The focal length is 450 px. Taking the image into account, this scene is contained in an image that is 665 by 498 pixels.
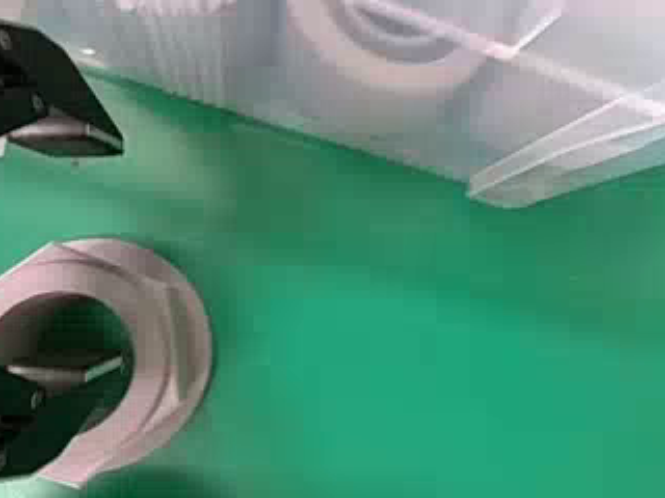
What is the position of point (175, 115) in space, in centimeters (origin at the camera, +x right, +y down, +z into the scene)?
(-7.9, -6.8, 22.3)

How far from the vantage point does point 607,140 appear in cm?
15.2

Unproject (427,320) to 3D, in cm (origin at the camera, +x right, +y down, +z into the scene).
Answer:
(4.9, 3.7, 23.6)

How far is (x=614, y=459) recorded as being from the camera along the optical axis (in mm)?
248

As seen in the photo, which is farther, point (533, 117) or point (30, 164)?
point (30, 164)

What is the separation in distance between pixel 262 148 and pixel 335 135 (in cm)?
3.8

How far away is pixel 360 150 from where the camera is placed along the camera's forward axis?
23.8 cm

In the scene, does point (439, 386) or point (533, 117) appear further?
point (439, 386)

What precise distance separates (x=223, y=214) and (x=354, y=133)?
0.247 feet

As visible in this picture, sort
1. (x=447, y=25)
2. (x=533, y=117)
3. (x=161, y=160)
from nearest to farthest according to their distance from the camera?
1. (x=447, y=25)
2. (x=533, y=117)
3. (x=161, y=160)

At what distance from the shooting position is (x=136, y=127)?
219 millimetres

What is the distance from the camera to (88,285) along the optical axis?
154mm

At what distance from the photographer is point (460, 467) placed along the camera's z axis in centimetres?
22.9

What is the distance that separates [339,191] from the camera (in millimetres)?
235

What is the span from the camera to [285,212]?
22.8 cm

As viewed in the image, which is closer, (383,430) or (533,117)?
(533,117)

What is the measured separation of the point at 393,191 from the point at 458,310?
7.1 centimetres

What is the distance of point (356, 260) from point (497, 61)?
125mm

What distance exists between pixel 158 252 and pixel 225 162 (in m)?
0.055

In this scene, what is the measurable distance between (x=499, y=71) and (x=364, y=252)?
4.68 inches

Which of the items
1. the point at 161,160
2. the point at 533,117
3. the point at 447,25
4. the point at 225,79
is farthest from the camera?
the point at 161,160

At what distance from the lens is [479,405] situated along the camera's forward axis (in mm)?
236

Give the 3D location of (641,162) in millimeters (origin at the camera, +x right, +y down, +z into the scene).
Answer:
(114, -32, 170)
